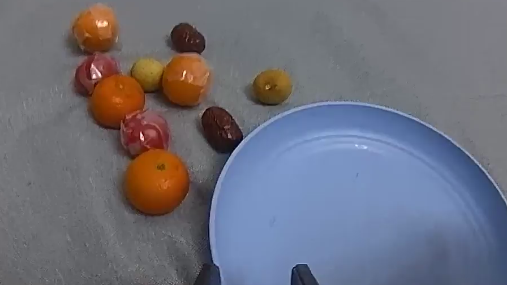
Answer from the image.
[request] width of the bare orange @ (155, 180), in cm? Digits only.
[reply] 3.9
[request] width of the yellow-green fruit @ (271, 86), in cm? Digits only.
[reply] 2.9
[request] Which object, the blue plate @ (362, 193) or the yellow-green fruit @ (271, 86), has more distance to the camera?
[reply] yellow-green fruit
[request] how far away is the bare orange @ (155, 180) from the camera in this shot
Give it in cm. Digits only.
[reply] 23.5
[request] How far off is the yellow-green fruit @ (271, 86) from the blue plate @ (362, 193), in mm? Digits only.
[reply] 104
